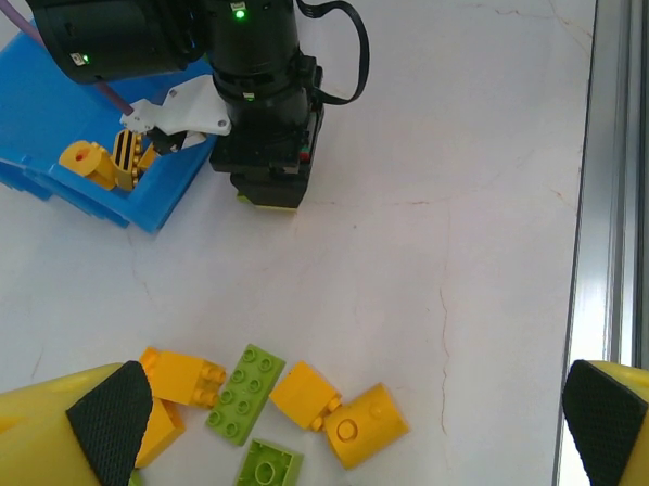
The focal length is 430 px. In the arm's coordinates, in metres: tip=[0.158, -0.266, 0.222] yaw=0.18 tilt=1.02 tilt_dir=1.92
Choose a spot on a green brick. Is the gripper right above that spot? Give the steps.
Green brick: at (232, 418)
Where the gripper would land: (443, 449)
Error right in the picture ≈ -0.142 m
Error up in the picture ≈ 0.022 m
Picture right, in the arm's axes = (cos(yaw), sin(yaw)) = (cos(0.18), sin(0.18)) = (0.984, 0.179)
Picture up, in the arm's axes = (-sin(yaw), cos(yaw)) = (-0.179, 0.984)
Move = error right × picture right + error up × picture up = -0.142 × (0.984, 0.179) + 0.022 × (-0.179, 0.984) = (-0.144, -0.004) m
Goal = tip + move = (0.158, -0.266) + (-0.144, -0.004) = (0.014, -0.270) m
Distance to move = √((-0.144)² + (-0.004)²) = 0.144 m
Lined up (within 0.02 m)? 0.144 ≥ 0.02, so no
